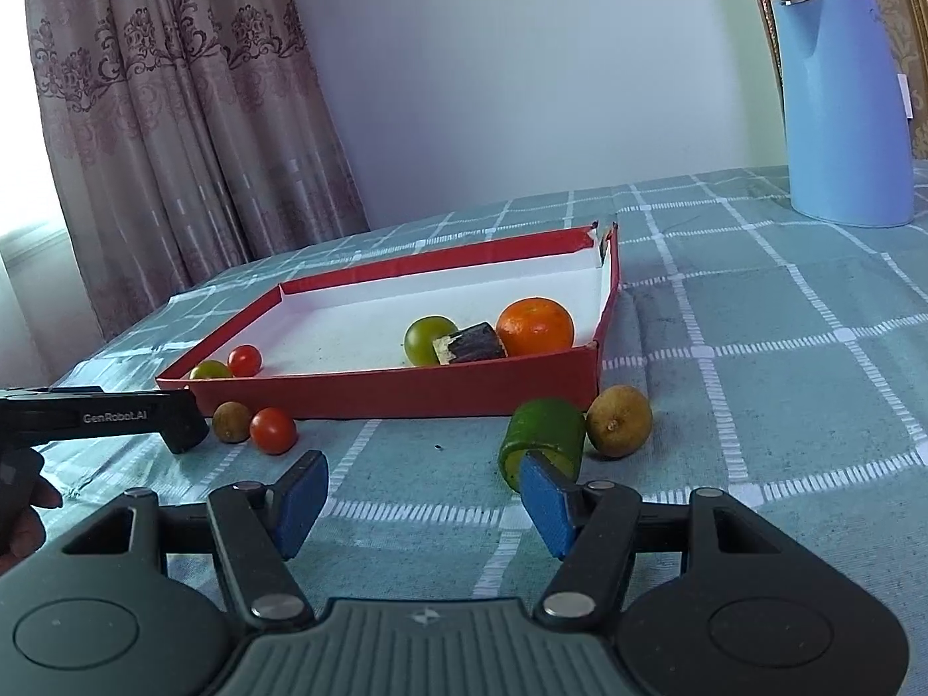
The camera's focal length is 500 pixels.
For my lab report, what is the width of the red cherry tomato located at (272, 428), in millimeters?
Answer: 27 millimeters
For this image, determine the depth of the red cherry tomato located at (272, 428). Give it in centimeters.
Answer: 26.5 centimeters
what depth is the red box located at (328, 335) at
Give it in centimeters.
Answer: 40.6 centimeters
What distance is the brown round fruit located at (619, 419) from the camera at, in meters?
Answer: 0.185 meters
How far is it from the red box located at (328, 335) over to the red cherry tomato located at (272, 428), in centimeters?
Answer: 15.2 centimeters
